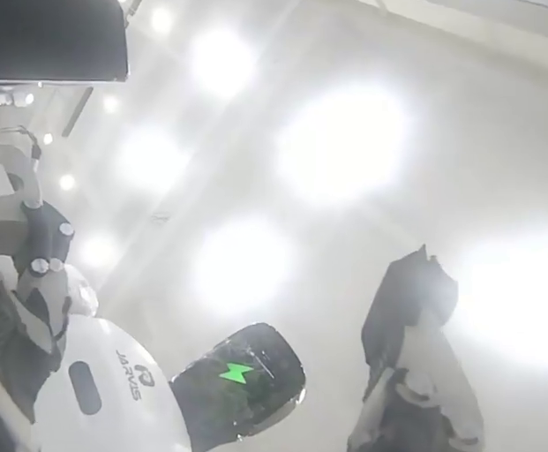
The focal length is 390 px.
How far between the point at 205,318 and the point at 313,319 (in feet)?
4.655

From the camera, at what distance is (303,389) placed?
0.658m

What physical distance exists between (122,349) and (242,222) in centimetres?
474.7

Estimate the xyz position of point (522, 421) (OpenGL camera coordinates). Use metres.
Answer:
(2.418, -1.999, -4.448)

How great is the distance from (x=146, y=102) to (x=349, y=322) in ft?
13.703

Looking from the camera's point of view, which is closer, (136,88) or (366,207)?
(366,207)

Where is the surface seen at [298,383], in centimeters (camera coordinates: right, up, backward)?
(3.3, -26.2, -65.5)

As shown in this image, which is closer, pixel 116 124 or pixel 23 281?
pixel 23 281

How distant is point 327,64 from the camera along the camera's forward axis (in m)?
5.250

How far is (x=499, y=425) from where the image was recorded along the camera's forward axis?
4.482m

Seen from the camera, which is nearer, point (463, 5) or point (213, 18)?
point (463, 5)

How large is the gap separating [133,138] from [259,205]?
2279 millimetres

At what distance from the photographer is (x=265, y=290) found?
505.1cm

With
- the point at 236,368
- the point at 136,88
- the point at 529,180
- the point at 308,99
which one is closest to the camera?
the point at 236,368

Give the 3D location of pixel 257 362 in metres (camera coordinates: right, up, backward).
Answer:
(-0.035, -0.233, -0.659)

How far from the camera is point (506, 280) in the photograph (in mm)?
4631

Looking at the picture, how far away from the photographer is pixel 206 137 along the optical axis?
5451 mm

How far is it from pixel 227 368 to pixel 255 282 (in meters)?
4.484

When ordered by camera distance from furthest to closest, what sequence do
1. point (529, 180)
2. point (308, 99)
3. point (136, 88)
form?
point (136, 88) → point (308, 99) → point (529, 180)

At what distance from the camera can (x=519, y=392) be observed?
14.739ft

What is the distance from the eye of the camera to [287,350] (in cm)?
69.4

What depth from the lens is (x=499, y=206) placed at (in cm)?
472.5

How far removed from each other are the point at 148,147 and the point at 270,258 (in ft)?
8.112
